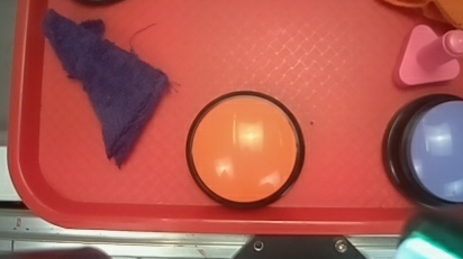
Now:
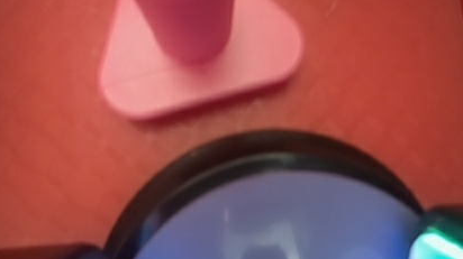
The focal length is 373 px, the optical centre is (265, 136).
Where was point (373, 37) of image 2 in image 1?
out of view
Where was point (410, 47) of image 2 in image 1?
out of view
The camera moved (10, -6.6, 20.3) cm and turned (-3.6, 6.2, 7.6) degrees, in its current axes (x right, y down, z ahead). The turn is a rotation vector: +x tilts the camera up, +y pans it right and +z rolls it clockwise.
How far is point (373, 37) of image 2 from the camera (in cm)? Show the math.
Same point in image 1: out of view, so can't triangulate
Estimated depth ~ 10.4 cm
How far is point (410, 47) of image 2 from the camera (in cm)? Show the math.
Same point in image 1: out of view, so can't triangulate
Estimated depth ~ 10.6 cm
